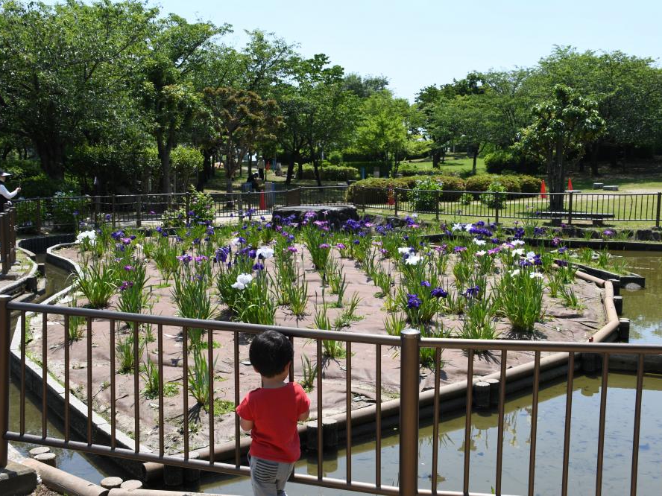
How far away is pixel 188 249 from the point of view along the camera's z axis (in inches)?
549

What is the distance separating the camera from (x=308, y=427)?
5.66 meters

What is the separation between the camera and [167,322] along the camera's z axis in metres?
3.83

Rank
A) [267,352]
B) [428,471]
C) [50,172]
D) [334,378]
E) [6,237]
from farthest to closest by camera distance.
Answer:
[50,172], [6,237], [334,378], [428,471], [267,352]

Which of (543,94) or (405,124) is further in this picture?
(405,124)

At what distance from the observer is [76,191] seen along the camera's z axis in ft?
75.4

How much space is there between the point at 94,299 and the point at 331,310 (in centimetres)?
314

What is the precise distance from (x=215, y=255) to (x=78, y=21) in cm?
1538

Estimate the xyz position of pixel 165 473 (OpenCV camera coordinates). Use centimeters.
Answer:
(-118, 160, 510)

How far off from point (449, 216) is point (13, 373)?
1714 cm

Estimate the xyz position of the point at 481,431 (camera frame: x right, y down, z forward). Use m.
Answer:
(1.34, 1.63, 6.37)

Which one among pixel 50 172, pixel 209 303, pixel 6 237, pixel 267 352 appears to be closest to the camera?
pixel 267 352

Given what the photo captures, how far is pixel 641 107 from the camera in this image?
42428 millimetres

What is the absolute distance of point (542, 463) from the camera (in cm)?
554

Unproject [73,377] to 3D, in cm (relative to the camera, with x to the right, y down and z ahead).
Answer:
(-255, 129, 710)

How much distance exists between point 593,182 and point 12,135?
1222 inches

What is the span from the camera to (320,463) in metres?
3.67

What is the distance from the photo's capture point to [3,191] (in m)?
15.3

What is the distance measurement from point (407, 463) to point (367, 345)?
4610 millimetres

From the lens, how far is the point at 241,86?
41500mm

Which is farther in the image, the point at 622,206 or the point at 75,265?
the point at 622,206

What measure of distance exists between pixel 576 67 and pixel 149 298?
3987 cm

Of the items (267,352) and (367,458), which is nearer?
(267,352)
